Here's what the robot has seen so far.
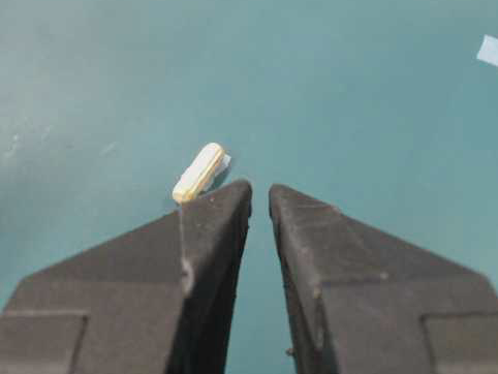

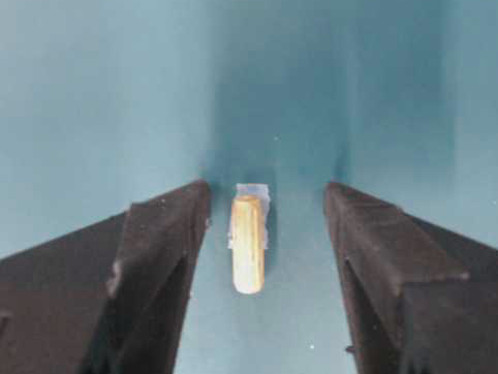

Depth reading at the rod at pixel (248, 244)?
176 millimetres or so.

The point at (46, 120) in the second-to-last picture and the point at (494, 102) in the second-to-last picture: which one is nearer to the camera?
I'd say the point at (46, 120) in the second-to-last picture.

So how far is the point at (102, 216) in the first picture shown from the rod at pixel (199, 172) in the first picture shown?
Approximately 35 millimetres.

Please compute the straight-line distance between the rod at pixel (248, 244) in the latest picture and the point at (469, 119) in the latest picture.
Roughly 66 millimetres in a straight line.

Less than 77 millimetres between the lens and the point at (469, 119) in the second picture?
Nope

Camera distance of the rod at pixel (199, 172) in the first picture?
Maybe 226 millimetres.

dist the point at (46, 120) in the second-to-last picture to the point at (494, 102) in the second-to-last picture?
I get 179 millimetres.

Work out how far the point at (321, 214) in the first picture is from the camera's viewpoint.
It's roughly 122 millimetres from the lens.

